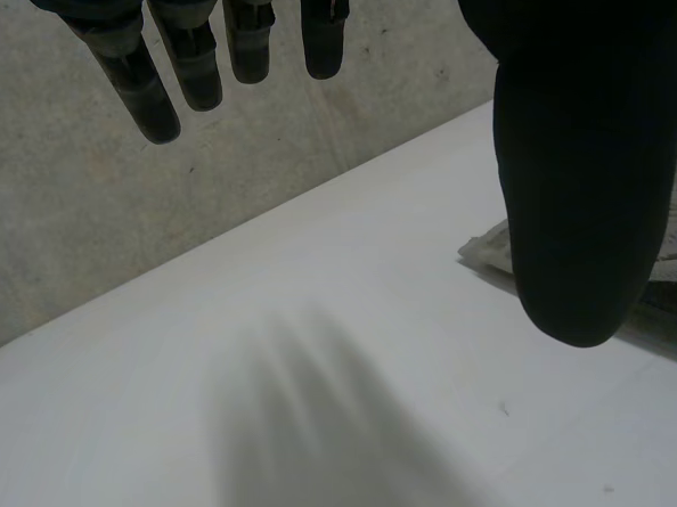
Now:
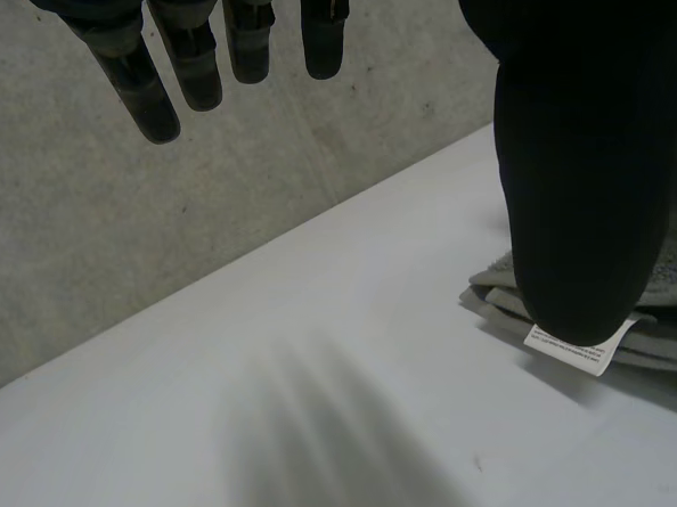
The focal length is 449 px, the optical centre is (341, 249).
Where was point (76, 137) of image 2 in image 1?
[82, 90]
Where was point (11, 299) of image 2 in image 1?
[15, 254]
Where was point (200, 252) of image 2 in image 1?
[206, 214]
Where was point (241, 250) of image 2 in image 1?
[248, 213]
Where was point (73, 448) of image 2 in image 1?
[79, 398]
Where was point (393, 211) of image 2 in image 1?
[406, 175]
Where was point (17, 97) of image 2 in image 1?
[21, 45]
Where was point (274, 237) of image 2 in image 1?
[281, 202]
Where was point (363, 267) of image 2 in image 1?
[375, 227]
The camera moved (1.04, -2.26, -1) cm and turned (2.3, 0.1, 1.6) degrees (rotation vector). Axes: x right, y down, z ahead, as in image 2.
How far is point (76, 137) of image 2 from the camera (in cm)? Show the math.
Match in image 1: (82, 90)
Lens distortion: small
Corrected for the turn = (82, 90) rotated by (-2.3, -0.1, -1.6) degrees = (80, 117)
Parallax in y = 117 - 137 = -20 px
Pixels from centre = 117 - 249 = -132 px
Depth = (focal length * move down - pixels from centre * move ahead) / parallax = (449 * (-2.26) - (-132) * (-1)) / (-20) = (-1014.74 - 132) / (-20) = -1146.74 / (-20) = 57.3 cm
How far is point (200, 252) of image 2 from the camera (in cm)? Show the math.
Match in image 1: (206, 214)
Lens distortion: small
Corrected for the turn = (206, 214) rotated by (-2.3, -0.1, -1.6) degrees = (205, 236)
Parallax in y = 236 - 252 = -16 px
Pixels from centre = 236 - 249 = -13 px
Depth = (focal length * move down - pixels from centre * move ahead) / parallax = (449 * (-2.26) - (-13) * (-1)) / (-16) = (-1014.74 - 13) / (-16) = -1027.74 / (-16) = 64.2 cm
